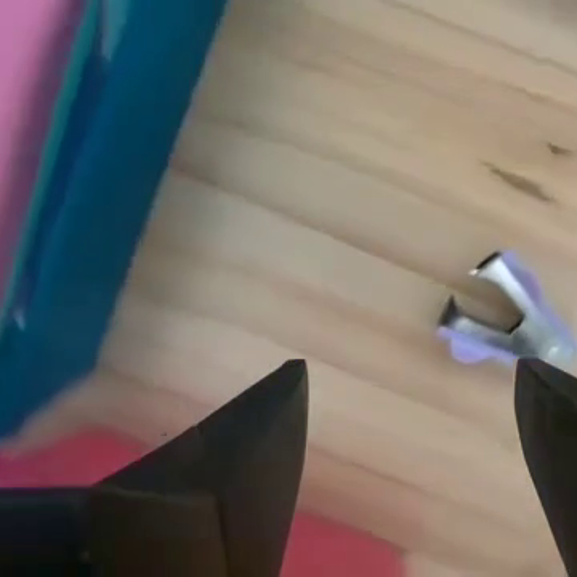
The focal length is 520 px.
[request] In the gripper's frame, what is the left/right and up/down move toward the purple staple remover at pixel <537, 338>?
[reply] It's 5.7cm to the right and 3.5cm down in the gripper's frame.
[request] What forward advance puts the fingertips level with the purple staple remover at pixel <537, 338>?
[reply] 9.2cm along the approach axis.
